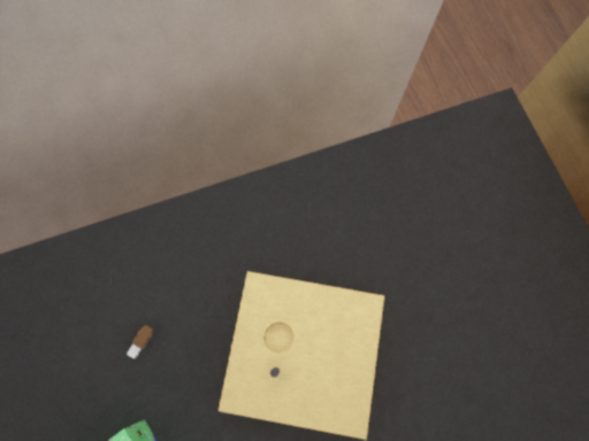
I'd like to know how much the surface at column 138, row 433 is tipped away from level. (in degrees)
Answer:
90°
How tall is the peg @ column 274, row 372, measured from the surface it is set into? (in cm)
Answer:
4.7 cm
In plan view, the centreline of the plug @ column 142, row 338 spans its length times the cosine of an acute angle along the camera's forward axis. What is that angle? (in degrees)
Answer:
29°
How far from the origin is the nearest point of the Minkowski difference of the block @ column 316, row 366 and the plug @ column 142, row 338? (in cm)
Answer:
11.5 cm
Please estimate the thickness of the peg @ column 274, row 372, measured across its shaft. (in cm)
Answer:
1.0 cm
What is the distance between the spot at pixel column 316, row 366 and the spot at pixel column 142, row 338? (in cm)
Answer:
23.7 cm
